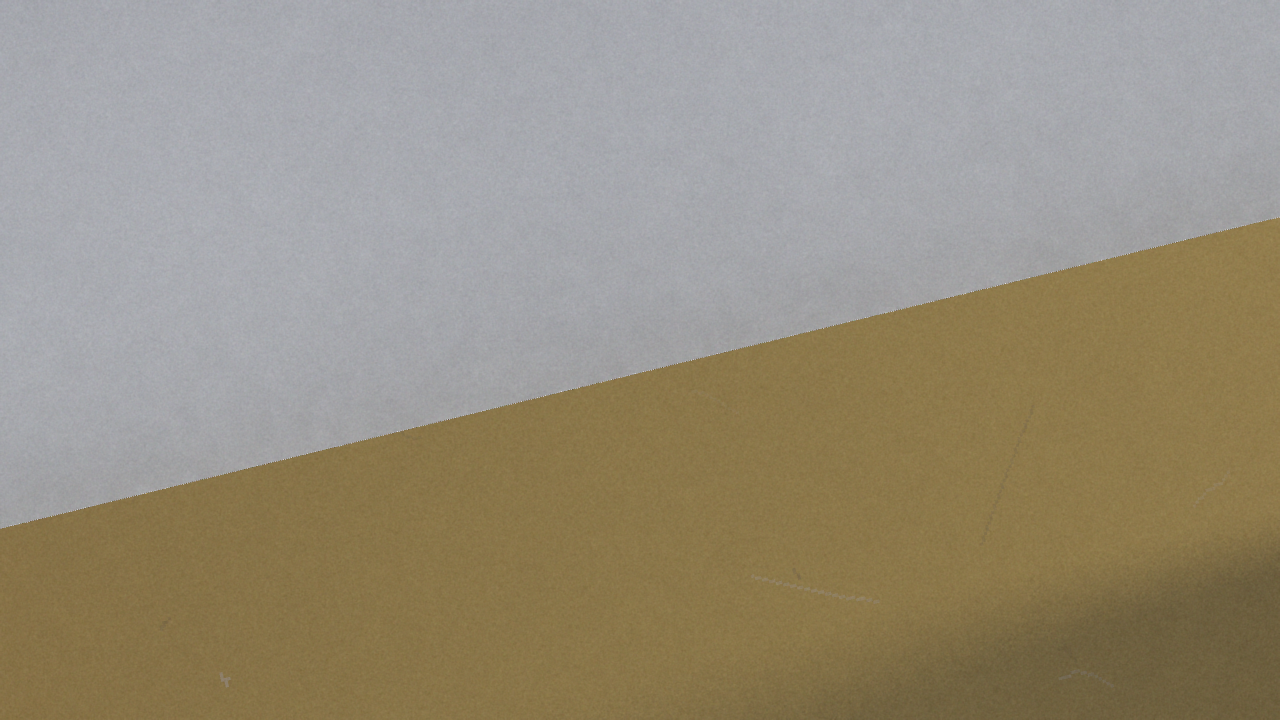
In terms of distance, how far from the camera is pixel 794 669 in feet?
3.448

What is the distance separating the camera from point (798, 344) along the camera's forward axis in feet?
3.509

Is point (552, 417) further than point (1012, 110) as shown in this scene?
Yes

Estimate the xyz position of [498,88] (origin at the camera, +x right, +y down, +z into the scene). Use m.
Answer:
(-0.015, -0.028, 0.486)

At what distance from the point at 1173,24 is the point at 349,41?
0.087 meters

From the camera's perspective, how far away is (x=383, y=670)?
1052mm

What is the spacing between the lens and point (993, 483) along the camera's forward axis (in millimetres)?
1061

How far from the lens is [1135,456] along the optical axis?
1.063 metres

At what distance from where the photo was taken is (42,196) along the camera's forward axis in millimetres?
502

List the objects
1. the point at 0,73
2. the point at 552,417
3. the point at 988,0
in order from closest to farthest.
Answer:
the point at 988,0 < the point at 0,73 < the point at 552,417

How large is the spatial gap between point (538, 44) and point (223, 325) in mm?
50

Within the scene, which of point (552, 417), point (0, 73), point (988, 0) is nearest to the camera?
point (988, 0)

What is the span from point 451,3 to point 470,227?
24 millimetres

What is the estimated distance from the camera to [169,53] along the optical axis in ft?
1.632

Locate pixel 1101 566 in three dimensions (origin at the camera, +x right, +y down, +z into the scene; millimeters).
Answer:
(105, 47, 1057)

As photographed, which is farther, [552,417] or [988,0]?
[552,417]

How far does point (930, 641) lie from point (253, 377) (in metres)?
0.558

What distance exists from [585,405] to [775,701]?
0.266ft

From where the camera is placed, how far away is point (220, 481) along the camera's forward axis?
3.486 feet

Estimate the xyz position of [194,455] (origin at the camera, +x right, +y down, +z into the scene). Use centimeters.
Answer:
(-5.0, 1.1, 52.4)

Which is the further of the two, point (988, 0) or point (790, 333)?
point (790, 333)

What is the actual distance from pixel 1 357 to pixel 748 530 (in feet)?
1.833

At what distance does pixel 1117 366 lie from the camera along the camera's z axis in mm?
1068
